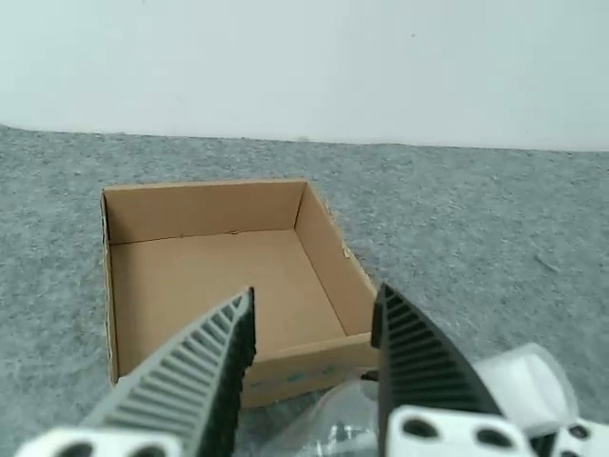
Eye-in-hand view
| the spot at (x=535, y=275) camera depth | 0.408 m |
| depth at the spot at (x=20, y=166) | 0.370 m |
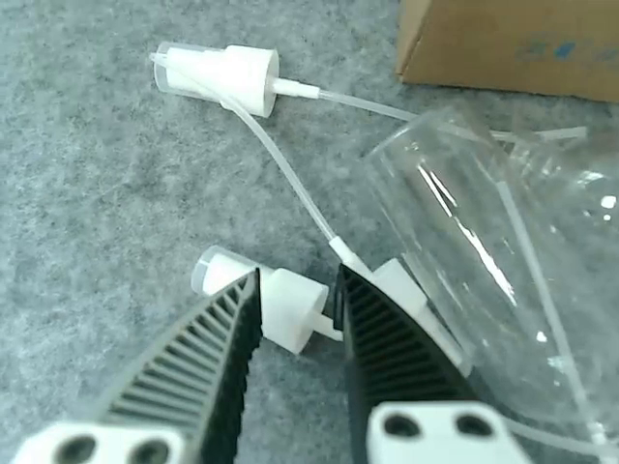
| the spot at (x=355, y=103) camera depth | 0.177 m |
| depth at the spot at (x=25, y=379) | 0.148 m |
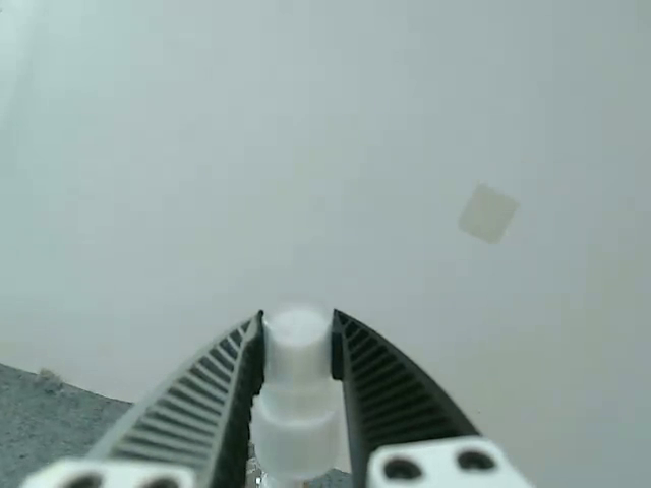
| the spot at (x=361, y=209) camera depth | 0.528 m |
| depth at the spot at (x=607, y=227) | 0.553 m |
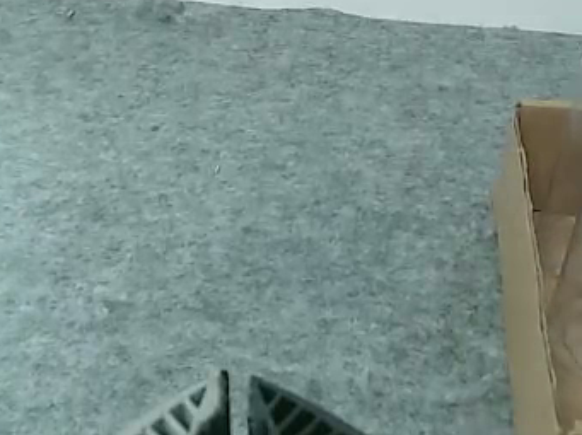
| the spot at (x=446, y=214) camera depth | 0.323 m |
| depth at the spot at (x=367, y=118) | 0.379 m |
